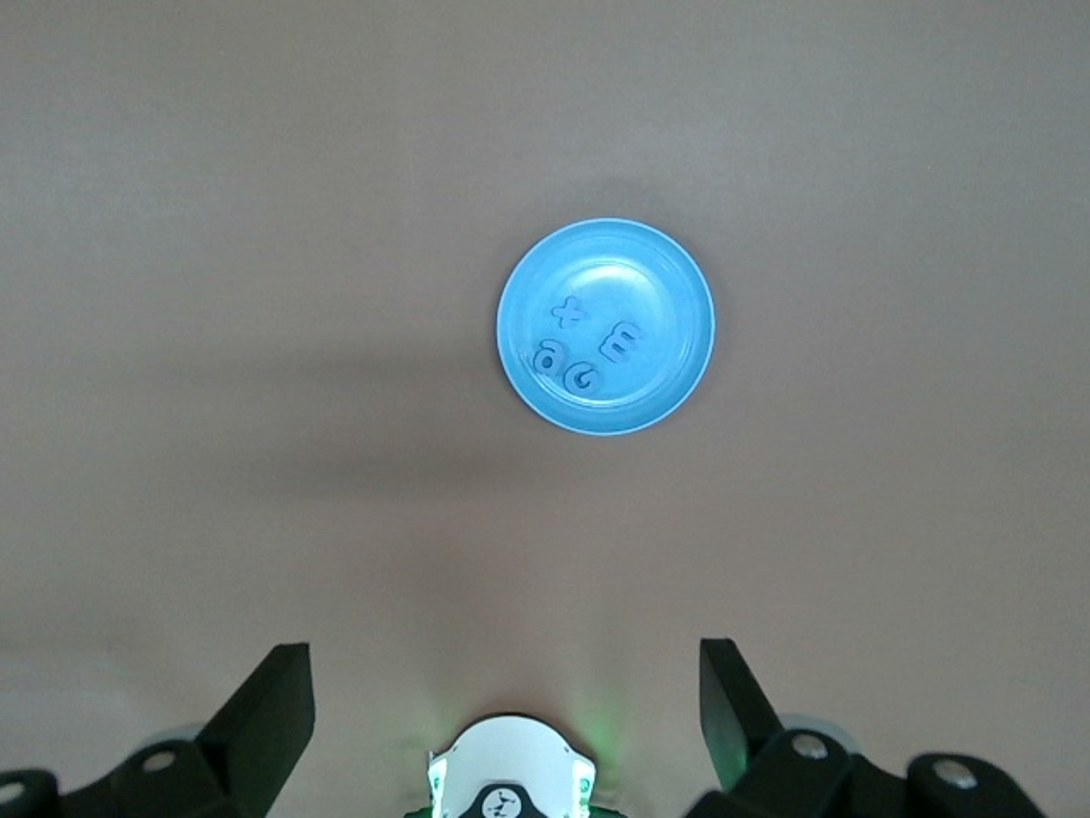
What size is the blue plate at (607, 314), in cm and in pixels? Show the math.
Real span ≈ 19.6 cm
Edges: (498, 326), (714, 326)
Span in the image = 714 − 498 = 216 px
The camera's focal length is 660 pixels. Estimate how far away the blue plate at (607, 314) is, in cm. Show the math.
Depth = focal length × real span ÷ span in the image = 660 × 19.6 ÷ 216 = 59.9 cm
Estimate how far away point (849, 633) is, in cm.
69.7
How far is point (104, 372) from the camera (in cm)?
64.3
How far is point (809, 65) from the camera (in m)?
0.56
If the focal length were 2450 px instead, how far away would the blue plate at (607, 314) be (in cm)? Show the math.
Depth = focal length × real span ÷ span in the image = 2450 × 19.6 ÷ 216 = 222.3 cm
